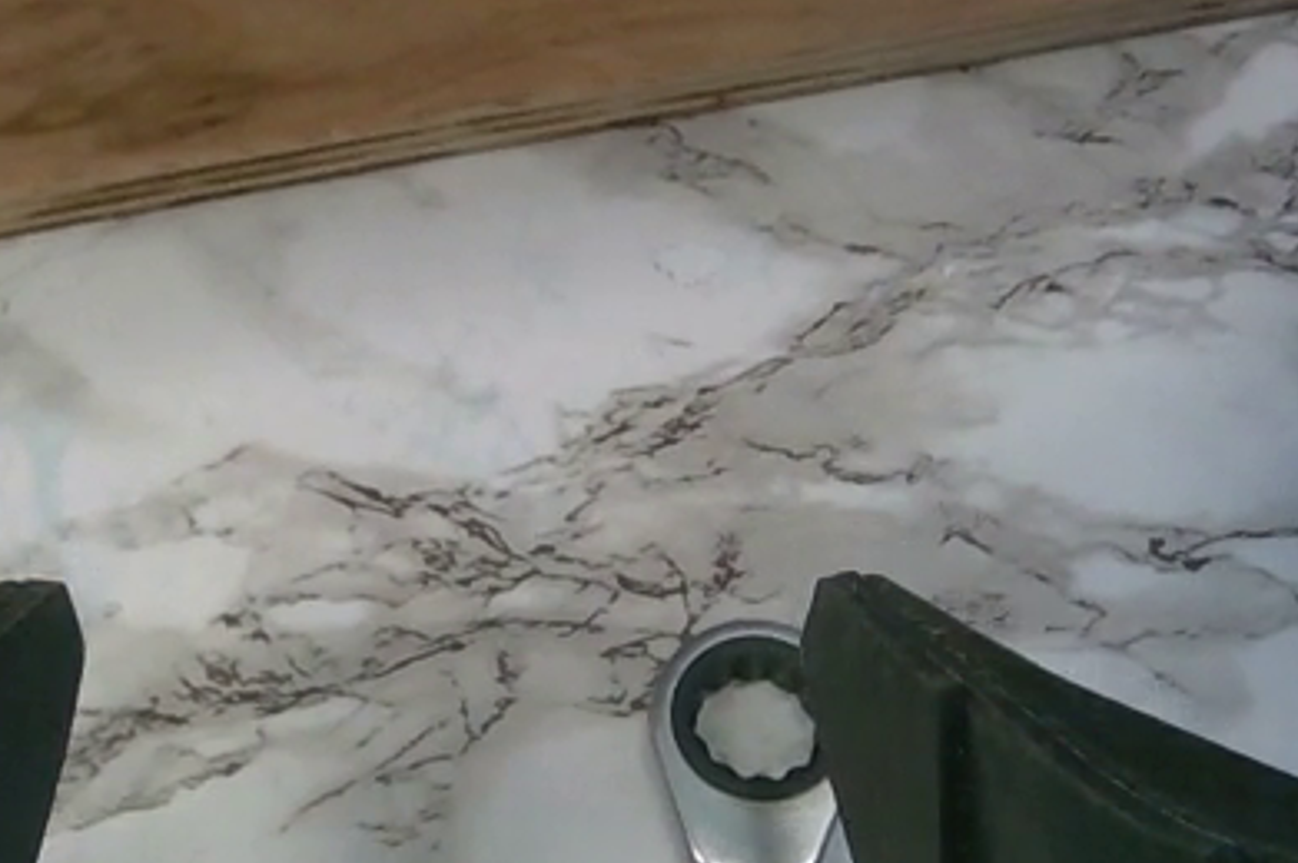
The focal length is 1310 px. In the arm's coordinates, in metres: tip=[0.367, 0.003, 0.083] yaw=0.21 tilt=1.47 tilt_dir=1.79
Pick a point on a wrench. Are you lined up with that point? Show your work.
Wrench: at (758, 831)
Where the gripper would land if lowered vertically: (496, 807)
Gap right in the picture: about 0.039 m
Gap up in the picture: about -0.007 m
Picture right, in the arm's axes = (cos(yaw), sin(yaw)) = (cos(0.21), sin(0.21)) = (0.978, 0.208)
Picture up, in the arm's axes = (-sin(yaw), cos(yaw)) = (-0.208, 0.978)
Move = gap right * picture right + gap up * picture up = 0.039 * (0.978, 0.208) + (-0.007) * (-0.208, 0.978) = (0.040, 0.001) m
New position = tip + move = (0.367, 0.003) + (0.040, 0.001) = (0.407, 0.004) m
Distance to move = sqrt(0.040^2 + 0.001^2) = 0.040 m
Lined up (within 0.02 m)? 0.040 >= 0.02, so no
